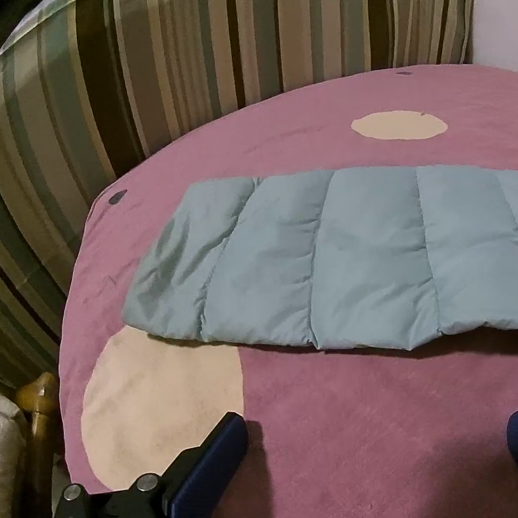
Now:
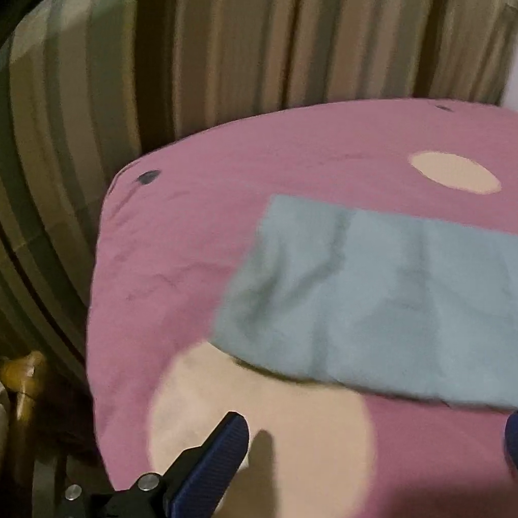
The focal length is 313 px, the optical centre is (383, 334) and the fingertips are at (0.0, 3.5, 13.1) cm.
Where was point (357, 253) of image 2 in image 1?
[251, 215]
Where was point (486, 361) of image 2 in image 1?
[373, 299]
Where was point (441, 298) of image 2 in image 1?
[328, 241]
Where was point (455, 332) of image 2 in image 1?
[339, 273]
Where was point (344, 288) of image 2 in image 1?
[231, 250]
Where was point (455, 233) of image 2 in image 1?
[362, 174]
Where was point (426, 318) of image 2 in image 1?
[310, 264]
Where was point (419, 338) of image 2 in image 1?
[296, 285]
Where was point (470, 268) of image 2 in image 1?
[372, 205]
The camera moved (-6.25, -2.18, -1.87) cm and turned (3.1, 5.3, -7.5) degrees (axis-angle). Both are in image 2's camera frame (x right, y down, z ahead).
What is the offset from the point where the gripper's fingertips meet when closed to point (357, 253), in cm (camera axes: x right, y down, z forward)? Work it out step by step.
Same point in image 1: (251, 215)
Lens distortion: too large to triangulate
Estimated depth: about 16.5 cm
Right of the camera = (x - centre x) * depth / focal length = (357 - 383) * 16.5 / 313 = -1.4 cm
Down from the camera = (y - centre y) * depth / focal length = (253 - 334) * 16.5 / 313 = -4.3 cm
From the fingertips = (right, down, depth) - fingertips = (-1.4, -4.3, 16.5) - (0.0, 3.5, 13.1) = (-1.4, -7.8, 3.4) cm
Between the fingers? no
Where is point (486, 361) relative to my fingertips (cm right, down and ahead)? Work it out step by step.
Same point in image 1: (373, 299)
Lens distortion: small
With the camera's turn undone = (373, 299) rotated by (-3.1, -5.3, 7.5) degrees = (348, 313)
Parallax in x = 348 - 486 = -138 px
Pixels from centre = 348 - 383 = -35 px
Depth = (focal length * move right - pixels from centre * move ahead) / parallax = (313 * (-6.25) - (-35) * (-1.87)) / (-138) = (-1956.25 - 65.45) / (-138) = -2021.7 / (-138) = 14.7 cm
Right of the camera: about 5.1 cm
Down from the camera: about 1.3 cm
From the fingertips = (right, down, depth) - fingertips = (5.1, 1.3, 14.7) - (0.0, 3.5, 13.1) = (5.1, -2.2, 1.6) cm
Between the fingers? no
